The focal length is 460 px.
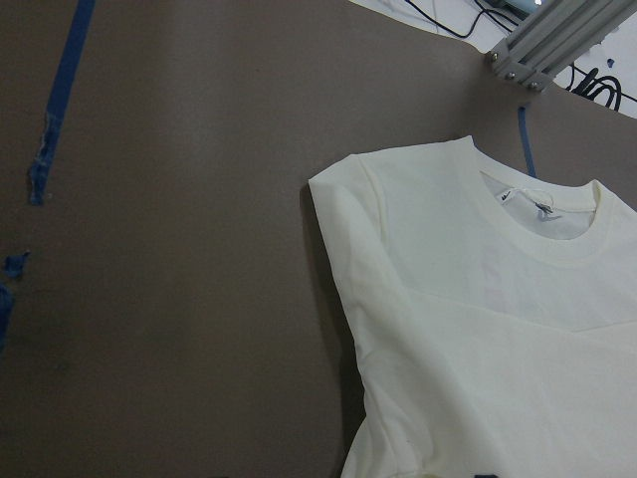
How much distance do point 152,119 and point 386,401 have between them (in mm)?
230

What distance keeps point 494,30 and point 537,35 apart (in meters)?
0.323

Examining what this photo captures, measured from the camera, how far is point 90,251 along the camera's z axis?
0.825 ft

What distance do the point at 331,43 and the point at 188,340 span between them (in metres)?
0.278

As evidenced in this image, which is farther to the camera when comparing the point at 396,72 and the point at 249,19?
the point at 396,72

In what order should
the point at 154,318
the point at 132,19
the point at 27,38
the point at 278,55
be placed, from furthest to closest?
the point at 278,55, the point at 132,19, the point at 27,38, the point at 154,318

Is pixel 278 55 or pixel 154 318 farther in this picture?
pixel 278 55

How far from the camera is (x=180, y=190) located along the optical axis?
287mm

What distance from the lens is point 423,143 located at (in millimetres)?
398

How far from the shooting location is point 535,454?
31.7 centimetres

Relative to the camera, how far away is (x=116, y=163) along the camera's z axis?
0.908 feet

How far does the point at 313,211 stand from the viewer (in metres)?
0.325

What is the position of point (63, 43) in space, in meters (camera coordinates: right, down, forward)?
(-0.162, -0.125, 0.291)

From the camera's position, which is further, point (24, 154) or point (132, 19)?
point (132, 19)

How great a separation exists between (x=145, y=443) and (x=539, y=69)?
1.570 ft

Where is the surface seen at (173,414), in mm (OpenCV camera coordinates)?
(-75, 89, 238)

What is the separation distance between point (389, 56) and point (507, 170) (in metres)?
0.152

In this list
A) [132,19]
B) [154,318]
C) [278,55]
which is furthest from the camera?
[278,55]

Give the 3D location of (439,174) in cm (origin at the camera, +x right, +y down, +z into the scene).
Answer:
(10.2, -5.7, 39.1)

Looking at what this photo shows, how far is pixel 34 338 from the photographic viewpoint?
0.739ft

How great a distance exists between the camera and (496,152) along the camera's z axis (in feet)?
1.430

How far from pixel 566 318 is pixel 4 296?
399 mm

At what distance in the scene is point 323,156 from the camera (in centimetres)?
34.7
